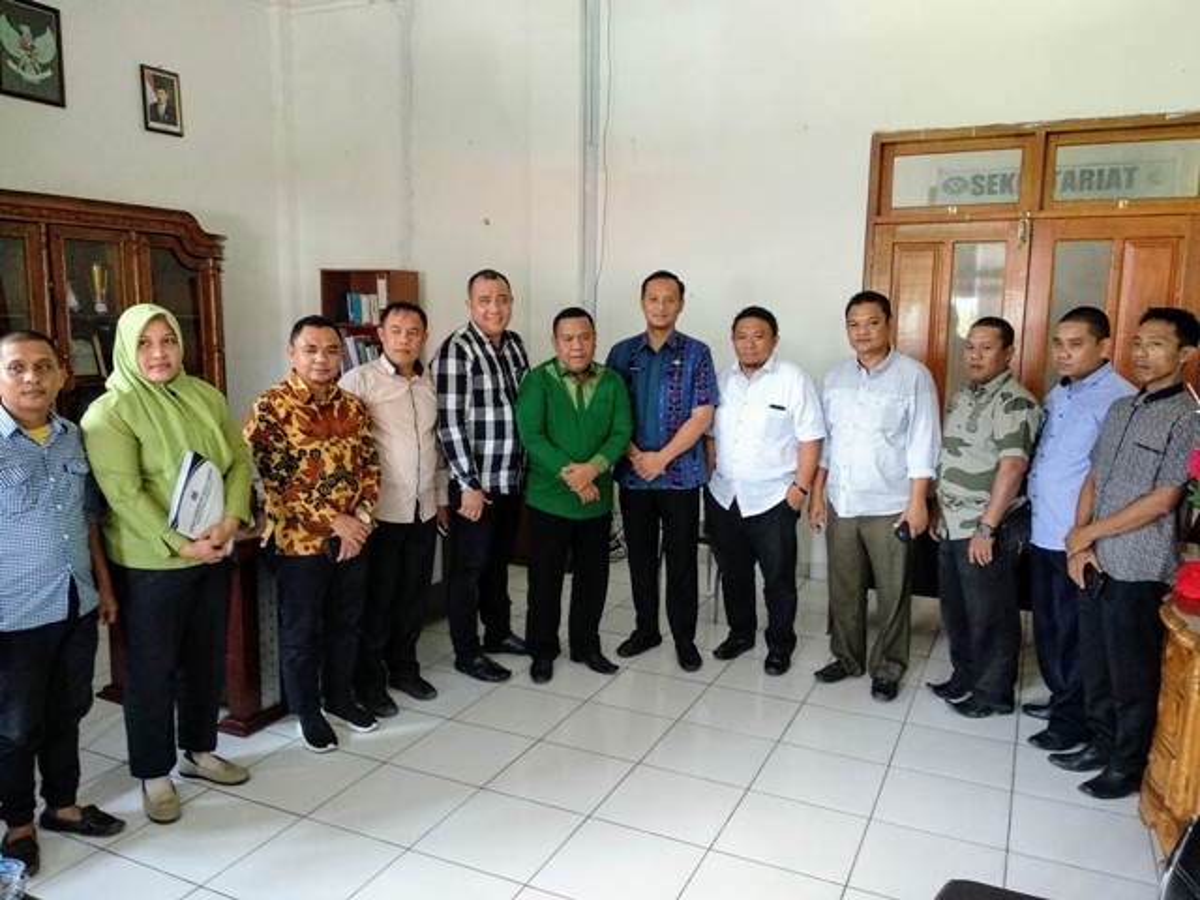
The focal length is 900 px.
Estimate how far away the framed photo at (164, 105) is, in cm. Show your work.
Edges: (159, 67), (164, 134)
Real size ≈ 44.8 cm
Apparent size = √((164 − 159)² + (134 − 67)²) = 67 px
Distance = focal length × real size ÷ apparent size = 900 × 44.8 ÷ 67 = 601.8 cm
